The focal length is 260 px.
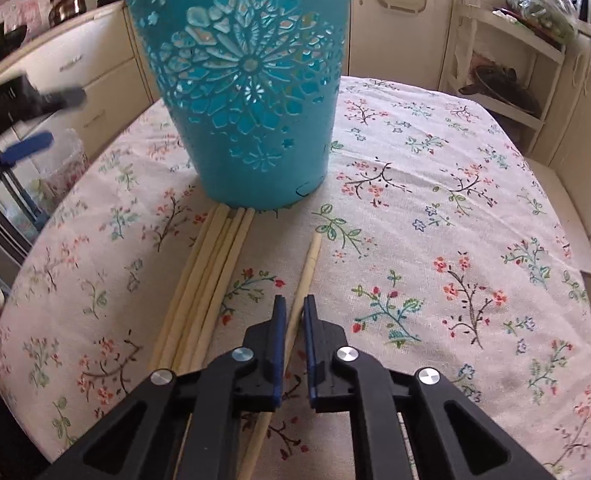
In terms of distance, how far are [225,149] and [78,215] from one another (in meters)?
0.17

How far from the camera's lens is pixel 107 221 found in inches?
6.78

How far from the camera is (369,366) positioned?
7.2 cm

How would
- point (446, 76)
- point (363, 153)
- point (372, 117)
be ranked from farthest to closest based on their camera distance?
1. point (446, 76)
2. point (372, 117)
3. point (363, 153)

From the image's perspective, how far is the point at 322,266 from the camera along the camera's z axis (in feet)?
0.47

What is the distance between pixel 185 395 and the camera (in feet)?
0.21

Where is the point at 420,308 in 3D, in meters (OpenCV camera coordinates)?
(0.066, 0.036, 0.123)

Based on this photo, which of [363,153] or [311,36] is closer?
[311,36]

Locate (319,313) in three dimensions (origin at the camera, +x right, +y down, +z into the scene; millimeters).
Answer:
(12, 36, 126)

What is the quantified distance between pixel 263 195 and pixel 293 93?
6.9cm

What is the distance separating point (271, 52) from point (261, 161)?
0.06 m

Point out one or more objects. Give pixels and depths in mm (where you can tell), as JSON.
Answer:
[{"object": "floral tablecloth", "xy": [444, 219], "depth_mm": 159}, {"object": "teal cut-out utensil holder", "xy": [248, 96], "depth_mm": 103}, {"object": "white shelf rack", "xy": [503, 75]}]

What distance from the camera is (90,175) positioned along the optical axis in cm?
21.4

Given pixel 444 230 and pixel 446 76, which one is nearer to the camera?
pixel 444 230

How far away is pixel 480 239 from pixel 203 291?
7.08 inches

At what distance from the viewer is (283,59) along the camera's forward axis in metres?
0.09

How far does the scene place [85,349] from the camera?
10.9 centimetres

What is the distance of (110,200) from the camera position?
0.19 metres
